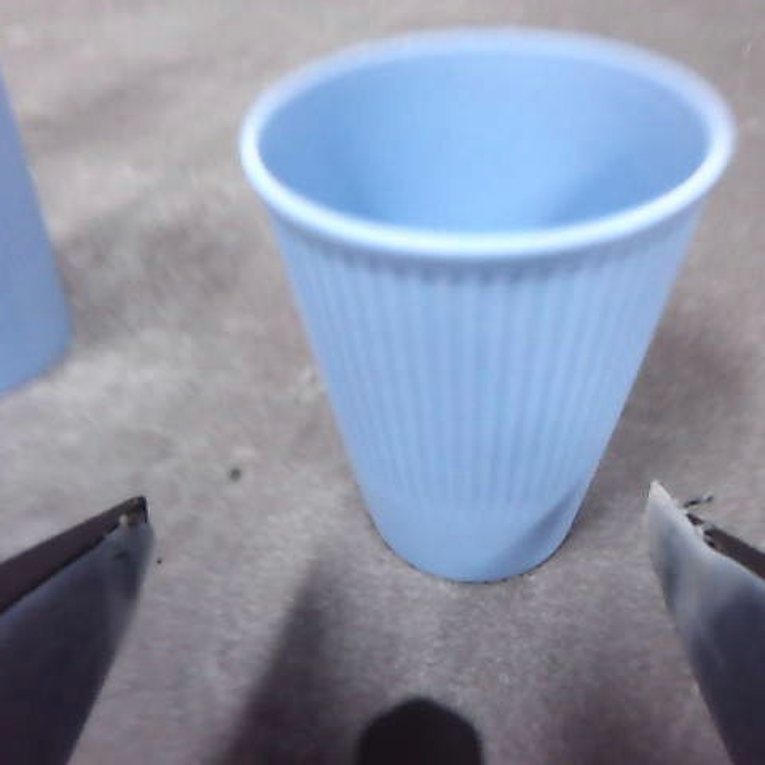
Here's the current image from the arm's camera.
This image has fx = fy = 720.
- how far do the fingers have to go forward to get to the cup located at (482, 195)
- 62 mm
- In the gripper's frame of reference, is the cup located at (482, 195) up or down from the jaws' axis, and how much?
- 52 mm up
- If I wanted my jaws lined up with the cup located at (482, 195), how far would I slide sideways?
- 18 mm right
